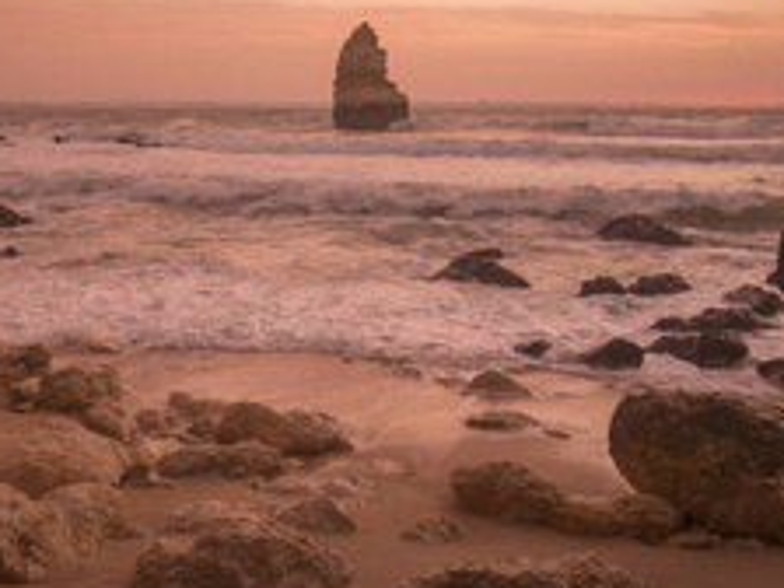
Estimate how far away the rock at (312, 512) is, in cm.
453.1
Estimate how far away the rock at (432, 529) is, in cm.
453.1
